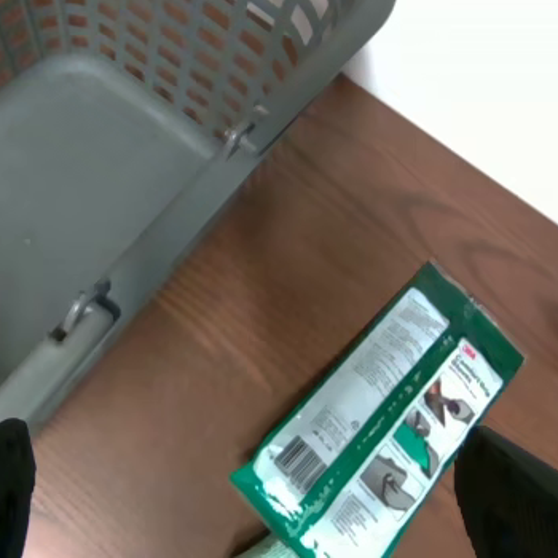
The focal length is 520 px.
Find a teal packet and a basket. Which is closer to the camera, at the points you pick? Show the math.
Teal packet: pixel (337, 479), depth ≈ 42.5 cm
Basket: pixel (8, 134), depth ≈ 48.6 cm
Compare the depths: 42.5 < 48.6
Answer: teal packet
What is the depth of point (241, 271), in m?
0.501
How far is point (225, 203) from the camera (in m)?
0.224
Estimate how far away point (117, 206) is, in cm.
48.4
